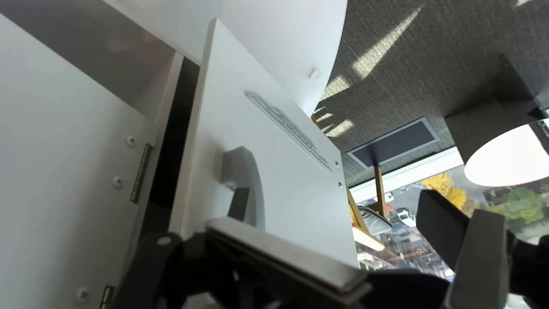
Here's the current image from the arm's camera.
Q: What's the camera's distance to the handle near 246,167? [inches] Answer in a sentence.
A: Seen from the camera, the handle near 246,167 lies at a depth of 7.8 inches.
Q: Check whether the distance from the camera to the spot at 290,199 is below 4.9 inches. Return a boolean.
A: false
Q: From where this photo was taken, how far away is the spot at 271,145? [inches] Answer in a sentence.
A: Measured from the camera, the spot at 271,145 is 10.8 inches away.
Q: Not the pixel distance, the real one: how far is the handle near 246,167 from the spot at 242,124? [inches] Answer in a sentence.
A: The real-world distance between the handle near 246,167 and the spot at 242,124 is approximately 2.4 inches.
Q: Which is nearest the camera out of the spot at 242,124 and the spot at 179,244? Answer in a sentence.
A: Looking at the spot at 242,124 and the spot at 179,244, the camera sits closer to the spot at 179,244.
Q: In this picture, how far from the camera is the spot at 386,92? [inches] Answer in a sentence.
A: The spot at 386,92 sits 51.7 inches from the camera.
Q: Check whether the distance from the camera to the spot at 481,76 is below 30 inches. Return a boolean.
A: false
